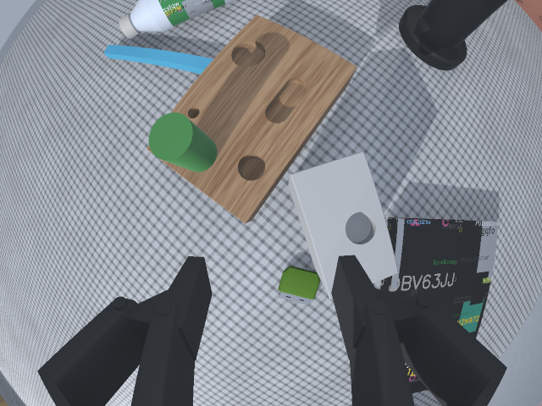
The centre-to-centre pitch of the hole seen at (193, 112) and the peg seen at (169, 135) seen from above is 35 mm.
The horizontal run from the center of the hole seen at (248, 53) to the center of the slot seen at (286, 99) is 56 mm.
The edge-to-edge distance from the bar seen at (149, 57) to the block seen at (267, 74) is 5 mm.
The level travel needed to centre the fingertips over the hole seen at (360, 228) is 50 mm.
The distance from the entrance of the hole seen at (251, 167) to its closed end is 20 mm.
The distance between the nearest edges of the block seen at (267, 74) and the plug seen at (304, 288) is 51 mm.
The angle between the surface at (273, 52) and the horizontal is 0 degrees.
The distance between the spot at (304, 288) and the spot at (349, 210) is 101 mm.
